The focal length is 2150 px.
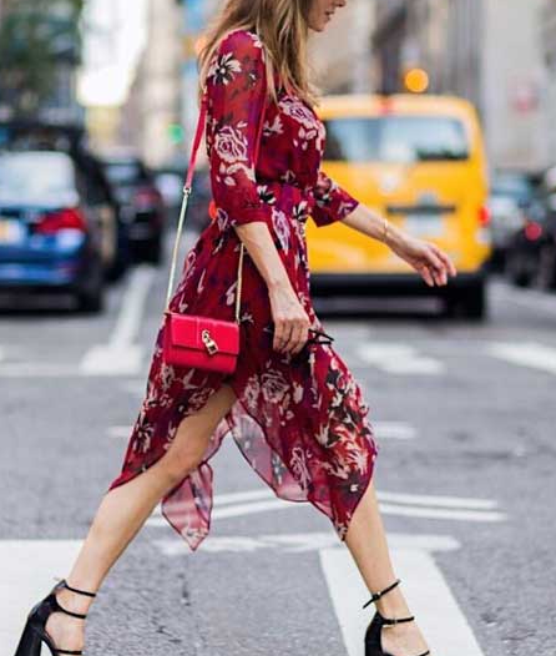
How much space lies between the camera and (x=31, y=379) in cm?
1289

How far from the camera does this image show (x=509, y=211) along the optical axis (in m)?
34.9

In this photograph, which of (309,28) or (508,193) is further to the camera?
(508,193)

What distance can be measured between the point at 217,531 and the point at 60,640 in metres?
2.39

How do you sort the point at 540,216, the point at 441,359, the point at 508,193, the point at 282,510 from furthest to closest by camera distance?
the point at 508,193 > the point at 540,216 > the point at 441,359 > the point at 282,510

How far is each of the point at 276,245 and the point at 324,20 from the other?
20.4 inches

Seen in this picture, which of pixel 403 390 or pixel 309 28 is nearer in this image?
pixel 309 28

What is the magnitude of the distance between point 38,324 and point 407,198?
3.35 metres

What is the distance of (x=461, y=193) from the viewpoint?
1864 cm

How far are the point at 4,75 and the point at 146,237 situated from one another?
15396 millimetres

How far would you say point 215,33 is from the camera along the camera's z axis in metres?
4.86

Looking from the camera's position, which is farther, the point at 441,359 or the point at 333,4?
the point at 441,359

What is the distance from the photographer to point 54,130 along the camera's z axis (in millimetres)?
22102

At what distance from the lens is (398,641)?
4897 mm

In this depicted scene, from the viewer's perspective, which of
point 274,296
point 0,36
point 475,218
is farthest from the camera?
point 0,36

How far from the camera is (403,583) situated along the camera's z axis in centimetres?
632

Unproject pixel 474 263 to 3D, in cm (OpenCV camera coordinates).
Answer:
(171, -56, 1877)

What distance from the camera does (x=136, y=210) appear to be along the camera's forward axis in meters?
32.9

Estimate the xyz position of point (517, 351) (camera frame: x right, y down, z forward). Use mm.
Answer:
(1751, 168, 15736)

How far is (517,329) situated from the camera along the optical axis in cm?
1867

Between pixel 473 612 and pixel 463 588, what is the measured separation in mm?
372

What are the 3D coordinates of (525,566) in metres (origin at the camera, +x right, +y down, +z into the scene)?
(0.76, 0.73, 6.64)

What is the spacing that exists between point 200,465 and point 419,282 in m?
13.6
